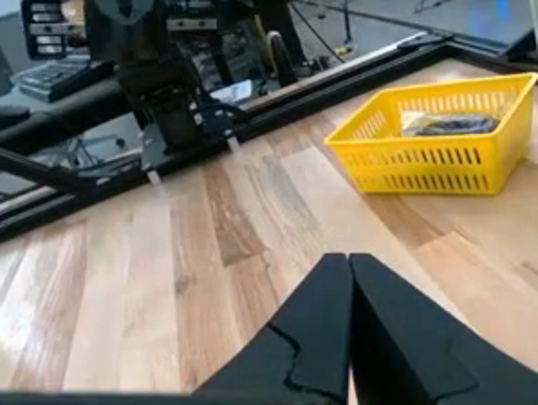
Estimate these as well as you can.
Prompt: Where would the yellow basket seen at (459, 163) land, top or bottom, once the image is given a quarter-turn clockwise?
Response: Bottom

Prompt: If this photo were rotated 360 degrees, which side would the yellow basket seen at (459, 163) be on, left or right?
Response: Right

